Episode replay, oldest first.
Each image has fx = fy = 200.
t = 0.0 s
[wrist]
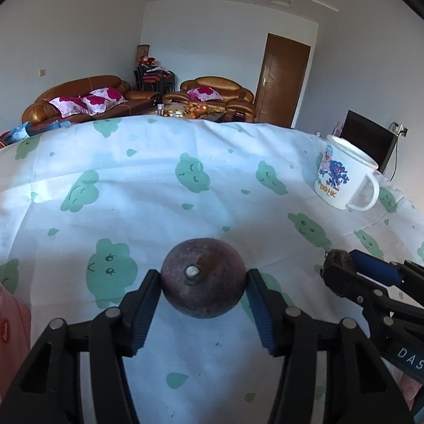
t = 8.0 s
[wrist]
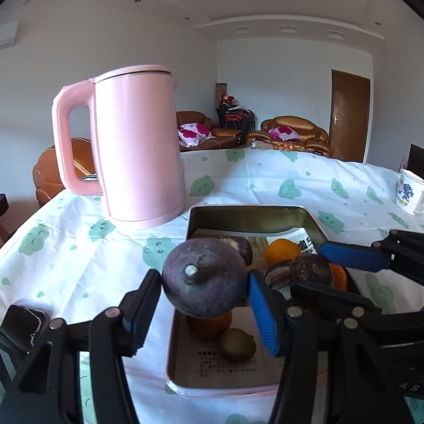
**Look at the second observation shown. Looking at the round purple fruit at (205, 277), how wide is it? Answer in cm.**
4.8

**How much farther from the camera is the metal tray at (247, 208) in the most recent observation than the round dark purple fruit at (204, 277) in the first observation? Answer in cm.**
14.7

